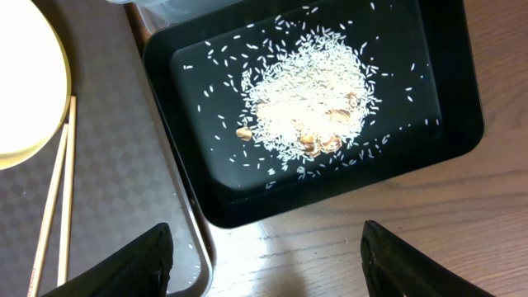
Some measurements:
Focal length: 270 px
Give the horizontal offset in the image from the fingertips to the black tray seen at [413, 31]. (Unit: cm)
right 14.9cm
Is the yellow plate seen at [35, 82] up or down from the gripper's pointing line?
up
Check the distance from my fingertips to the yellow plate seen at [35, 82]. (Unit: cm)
29.1cm
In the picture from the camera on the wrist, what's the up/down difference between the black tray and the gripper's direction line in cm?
up 6.6cm
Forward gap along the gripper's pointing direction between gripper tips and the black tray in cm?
21.5cm
